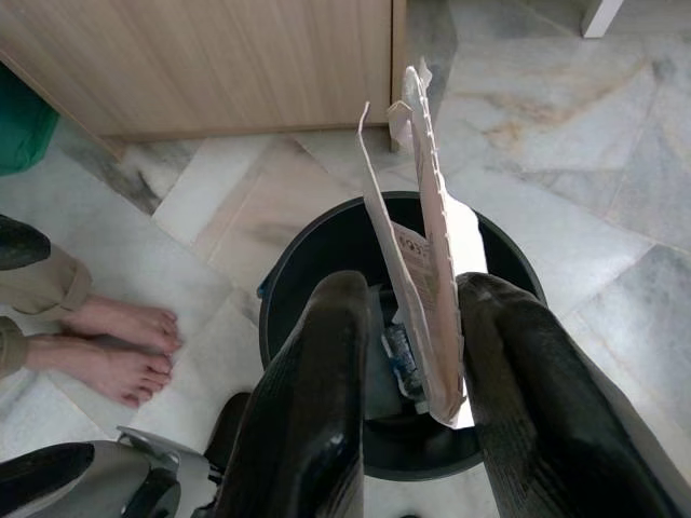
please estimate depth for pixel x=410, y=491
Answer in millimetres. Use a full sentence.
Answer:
Pixel x=410, y=491 sits 634 mm from the camera.
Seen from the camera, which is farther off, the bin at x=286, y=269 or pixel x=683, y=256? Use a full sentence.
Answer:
Of the two, the bin at x=286, y=269 and pixel x=683, y=256, the farther is pixel x=683, y=256.
